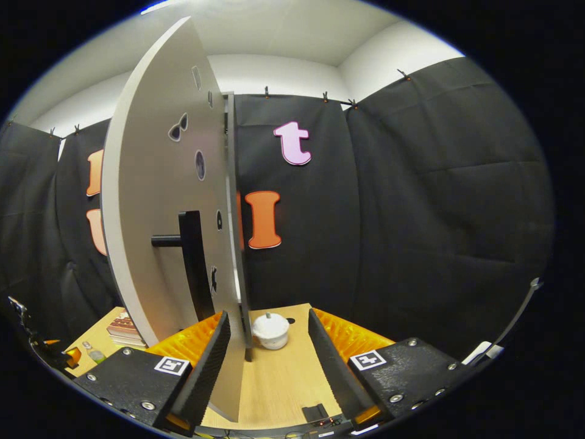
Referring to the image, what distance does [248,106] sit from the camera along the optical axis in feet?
3.416

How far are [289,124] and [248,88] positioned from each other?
50.1cm

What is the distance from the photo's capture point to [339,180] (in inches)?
45.32

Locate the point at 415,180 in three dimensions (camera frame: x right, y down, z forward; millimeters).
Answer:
(593, -210, 786)

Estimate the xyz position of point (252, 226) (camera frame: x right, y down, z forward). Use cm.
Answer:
(-21.2, 4.3, 102.9)

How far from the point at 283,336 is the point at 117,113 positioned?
2.544 feet

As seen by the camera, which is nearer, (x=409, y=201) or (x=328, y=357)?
(x=328, y=357)

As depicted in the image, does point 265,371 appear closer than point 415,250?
Yes

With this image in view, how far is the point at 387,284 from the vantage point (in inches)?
37.11

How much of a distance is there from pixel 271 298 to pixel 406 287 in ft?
2.490

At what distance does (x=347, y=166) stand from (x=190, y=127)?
3.561 feet

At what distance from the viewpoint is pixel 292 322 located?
821 mm

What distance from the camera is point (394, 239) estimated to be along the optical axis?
929 millimetres

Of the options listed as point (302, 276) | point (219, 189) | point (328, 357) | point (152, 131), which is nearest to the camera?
point (328, 357)

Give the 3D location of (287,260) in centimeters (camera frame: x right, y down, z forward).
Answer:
(-2.2, 26.4, 108.7)

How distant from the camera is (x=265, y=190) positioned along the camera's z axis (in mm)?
1051

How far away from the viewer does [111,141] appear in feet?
0.276

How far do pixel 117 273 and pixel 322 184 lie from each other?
1114 millimetres

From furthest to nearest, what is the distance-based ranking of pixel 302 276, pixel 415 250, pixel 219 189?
1. pixel 302 276
2. pixel 415 250
3. pixel 219 189

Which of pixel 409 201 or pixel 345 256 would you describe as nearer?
pixel 409 201

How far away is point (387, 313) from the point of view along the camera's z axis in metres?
0.890

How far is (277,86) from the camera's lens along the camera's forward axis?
3.813 feet

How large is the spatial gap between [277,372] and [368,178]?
116.8 cm
